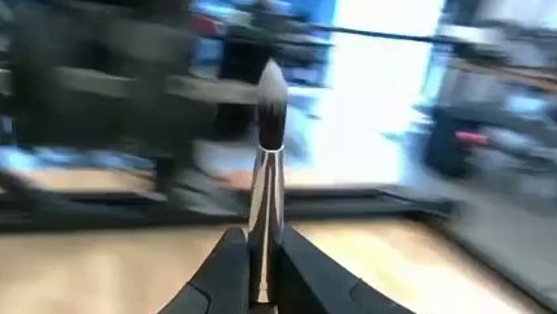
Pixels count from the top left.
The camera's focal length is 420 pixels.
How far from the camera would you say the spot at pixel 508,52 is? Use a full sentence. The spot at pixel 508,52 sits 3.49 m from the camera.
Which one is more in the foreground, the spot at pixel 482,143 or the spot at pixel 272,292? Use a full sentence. The nearer to the camera, of the spot at pixel 482,143 and the spot at pixel 272,292, is the spot at pixel 272,292.
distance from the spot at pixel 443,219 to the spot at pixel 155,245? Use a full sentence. The vector from the spot at pixel 443,219 to the spot at pixel 155,245 has a length of 0.41 m.
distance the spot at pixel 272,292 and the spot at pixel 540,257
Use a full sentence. Between the spot at pixel 272,292 and the spot at pixel 540,257, the distance is 2.72 m.
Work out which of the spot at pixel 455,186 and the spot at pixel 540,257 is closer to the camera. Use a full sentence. Of the spot at pixel 455,186 and the spot at pixel 540,257, the one in front from the camera's view is the spot at pixel 540,257.
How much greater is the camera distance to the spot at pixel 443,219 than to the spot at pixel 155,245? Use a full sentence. Depth-wise, the spot at pixel 443,219 exceeds the spot at pixel 155,245 by 0.17 m.
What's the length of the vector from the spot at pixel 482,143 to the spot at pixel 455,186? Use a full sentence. The 3D distance between the spot at pixel 482,143 and the spot at pixel 455,186 comes to 0.45 m.
